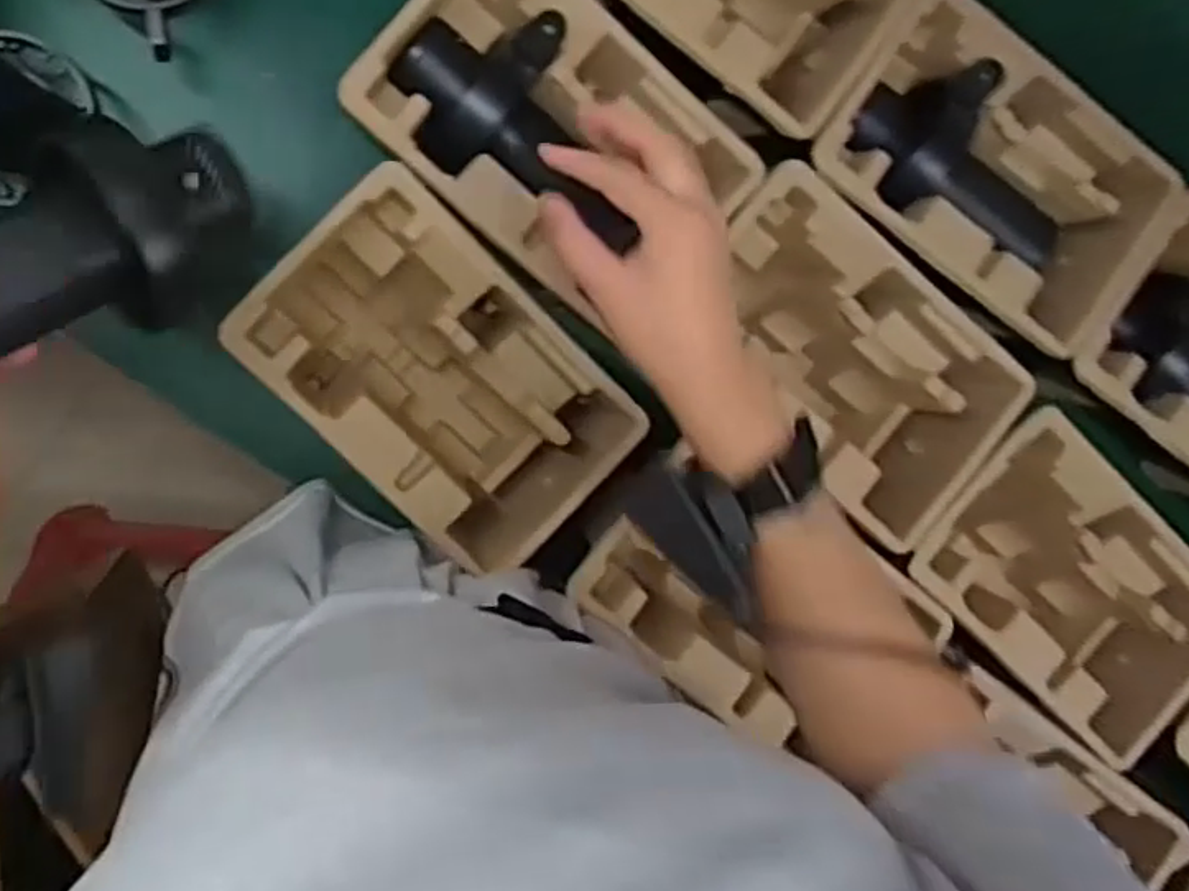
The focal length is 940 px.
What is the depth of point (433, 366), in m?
0.544
